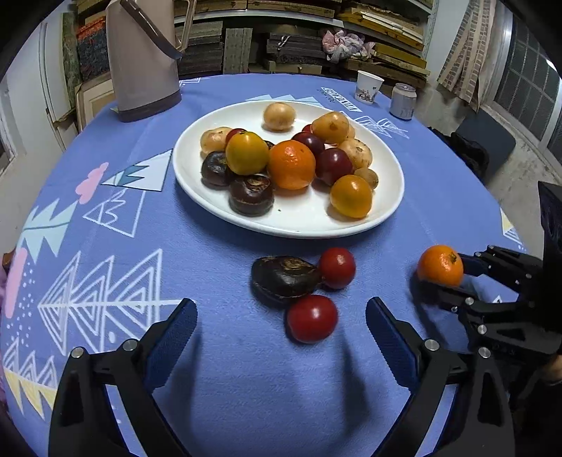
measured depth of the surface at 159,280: 5.9 inches
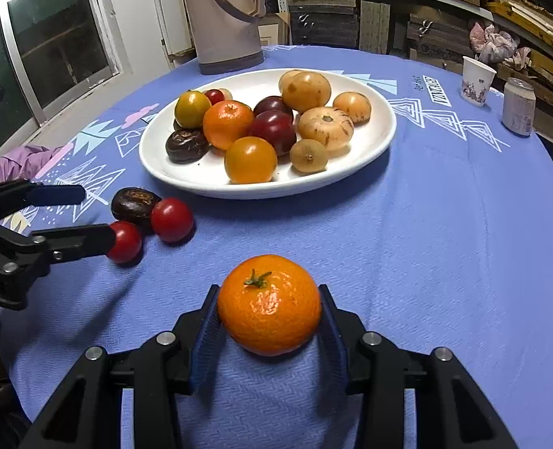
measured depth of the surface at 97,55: 35.0 inches
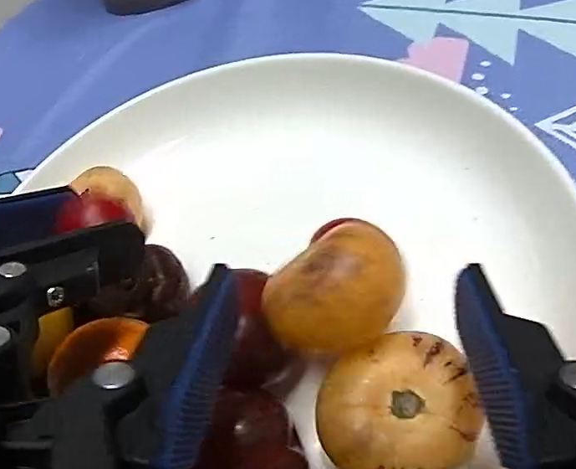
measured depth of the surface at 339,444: 5.1 inches
